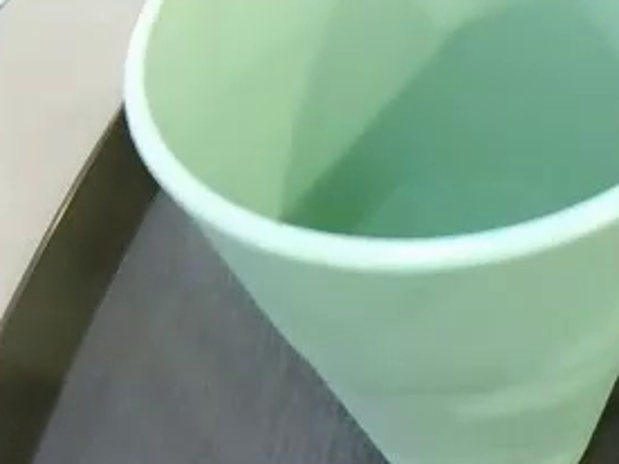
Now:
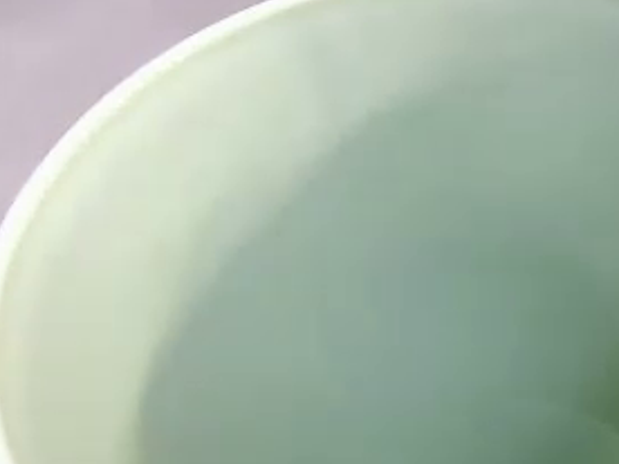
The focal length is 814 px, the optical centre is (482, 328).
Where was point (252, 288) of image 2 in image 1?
out of view
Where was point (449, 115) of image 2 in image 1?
out of view
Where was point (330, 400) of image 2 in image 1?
out of view
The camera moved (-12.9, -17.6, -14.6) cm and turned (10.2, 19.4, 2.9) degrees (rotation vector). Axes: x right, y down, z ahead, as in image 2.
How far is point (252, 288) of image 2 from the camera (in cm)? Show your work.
Match in image 1: out of view, so can't triangulate
Depth by eye ≈ 12.4 cm
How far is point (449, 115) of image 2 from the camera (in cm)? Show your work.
Match in image 1: out of view, so can't triangulate
Depth by eye ≈ 12.3 cm
